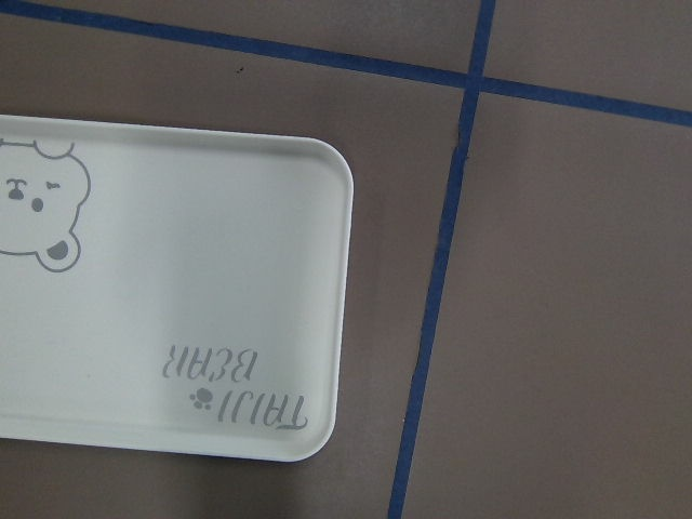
<question>Range to point [599, 106]?
A. 54.1 cm
B. 34.3 cm</question>
<answer>B</answer>
<question>how far away is point [133, 152] from the camera in this shot
A. 34.3 cm
B. 63.5 cm</question>
<answer>A</answer>
<question>Report the depth value at point [77, 225].
A. 58.5 cm
B. 34.6 cm</question>
<answer>B</answer>
<question>Give me the direct distance from point [133, 152] to point [187, 330].
A. 7.9 cm
B. 12.8 cm</question>
<answer>B</answer>
<question>Could you estimate how far point [174, 394] is from the camera?
A. 3.5 cm
B. 35.3 cm
C. 7.5 cm
D. 16.3 cm</question>
<answer>B</answer>
